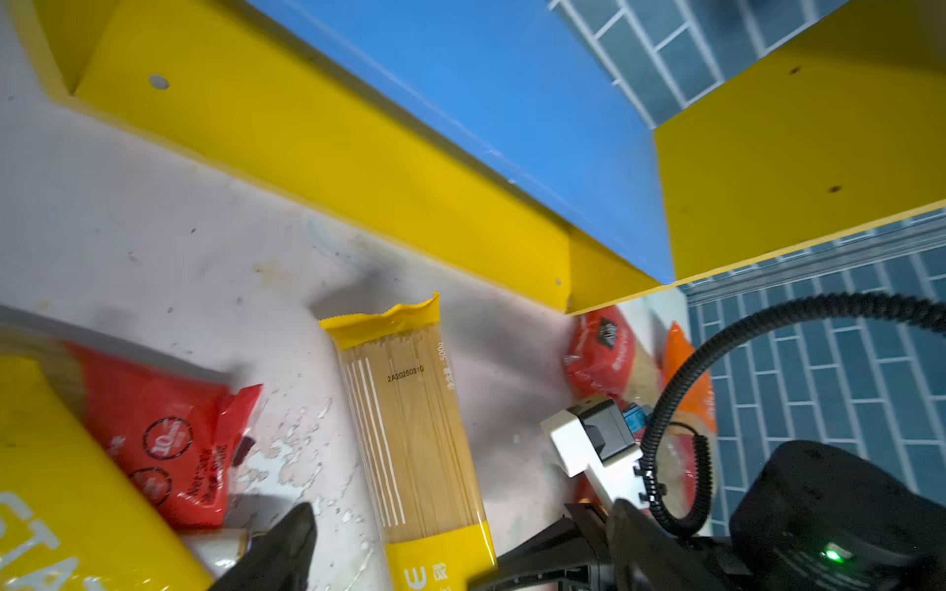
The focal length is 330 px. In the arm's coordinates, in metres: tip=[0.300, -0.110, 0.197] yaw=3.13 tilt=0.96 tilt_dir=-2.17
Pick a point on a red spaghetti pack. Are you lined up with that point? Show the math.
Red spaghetti pack: pixel (169, 425)
Where the gripper would land if lowered straight down: (291, 464)
Offset right in the image ~ -0.071 m
Offset up in the image ~ 0.025 m
Image right, in the arm's axes = (cos(yaw), sin(yaw)) = (cos(3.13), sin(3.13)) = (-1.000, 0.012)
Image up, in the arm's axes = (-sin(yaw), cos(yaw)) = (-0.012, -1.000)
Move = offset right * image right + offset up * image up = -0.071 * (-1.000, 0.012) + 0.025 * (-0.012, -1.000) = (0.071, -0.026) m
Target = tip + move = (0.300, -0.110) + (0.071, -0.026) = (0.371, -0.136) m
Length of the move = sqrt(0.071**2 + (-0.026)**2) = 0.076 m
Lined up (within 0.02 m)? 0.076 >= 0.02, so no
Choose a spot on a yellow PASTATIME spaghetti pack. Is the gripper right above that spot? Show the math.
Yellow PASTATIME spaghetti pack: pixel (392, 351)
Where the gripper would land if lowered straight down: (291, 464)
Offset right in the image ~ 0.036 m
Offset up in the image ~ 0.067 m
Image right, in the arm's axes = (cos(yaw), sin(yaw)) = (cos(3.13), sin(3.13)) = (-1.000, 0.012)
Image up, in the arm's axes = (-sin(yaw), cos(yaw)) = (-0.012, -1.000)
Move = offset right * image right + offset up * image up = 0.036 * (-1.000, 0.012) + 0.067 * (-0.012, -1.000) = (-0.037, -0.067) m
Target = tip + move = (0.300, -0.110) + (-0.037, -0.067) = (0.263, -0.177) m
Length of the move = sqrt((-0.037)**2 + (-0.067)**2) = 0.077 m
Lined up (within 0.02 m)? 0.077 >= 0.02, so no
